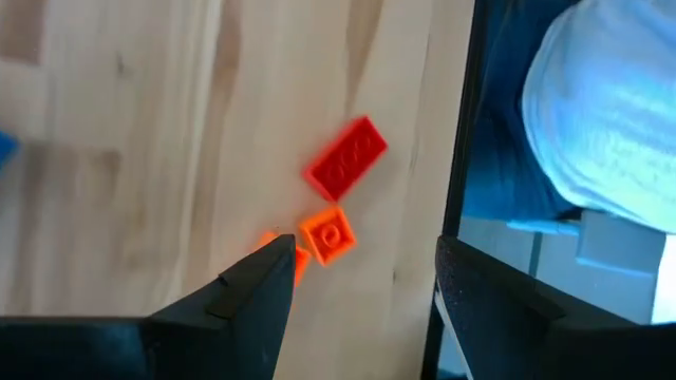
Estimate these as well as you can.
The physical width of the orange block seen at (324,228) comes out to 3 cm.
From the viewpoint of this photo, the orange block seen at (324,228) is 26 cm away.
